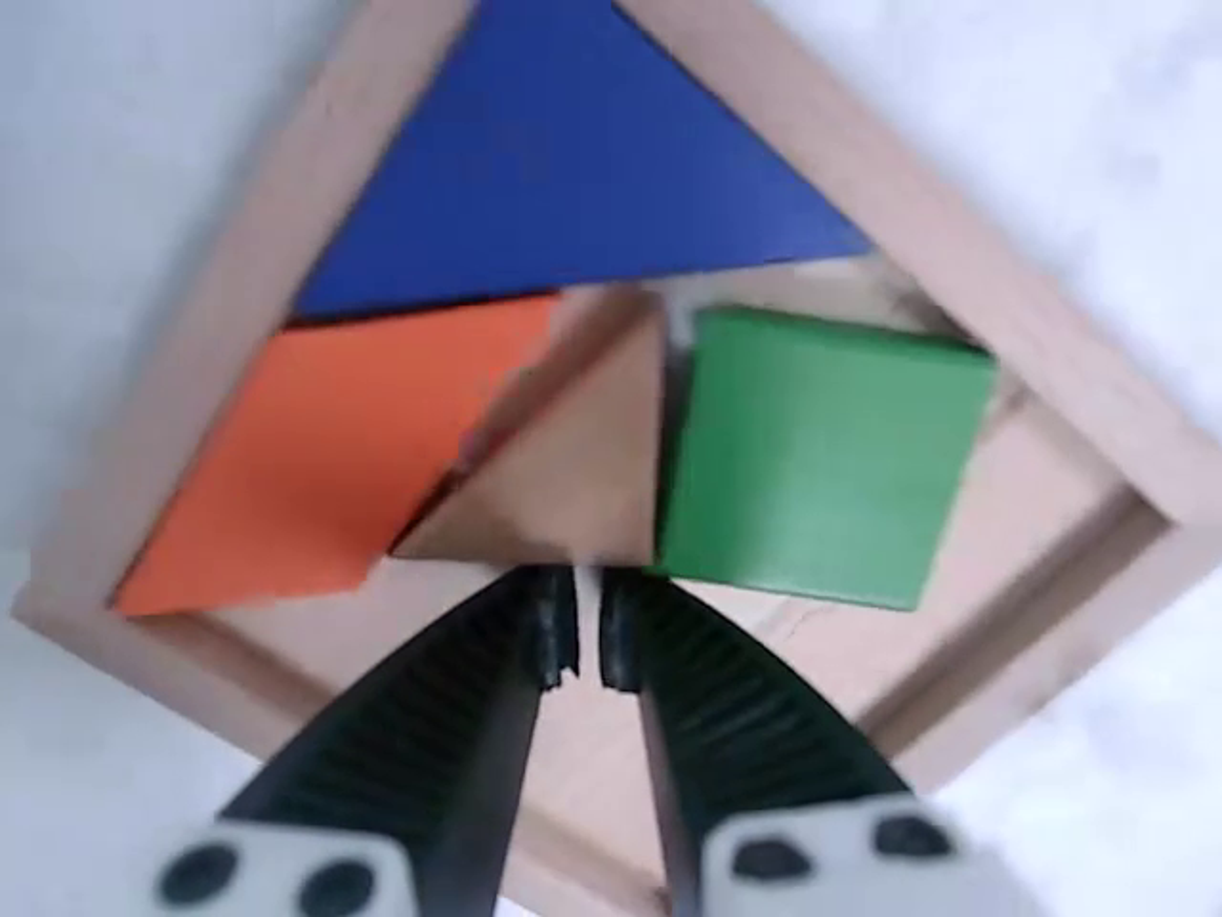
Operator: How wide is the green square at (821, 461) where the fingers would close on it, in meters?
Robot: about 0.040m
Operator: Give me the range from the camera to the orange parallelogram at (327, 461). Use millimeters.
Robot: about 111mm
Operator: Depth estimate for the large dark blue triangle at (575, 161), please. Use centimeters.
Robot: about 9.7cm
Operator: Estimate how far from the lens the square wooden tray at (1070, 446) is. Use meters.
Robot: about 0.116m
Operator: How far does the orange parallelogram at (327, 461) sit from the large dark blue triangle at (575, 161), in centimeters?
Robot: about 4.9cm
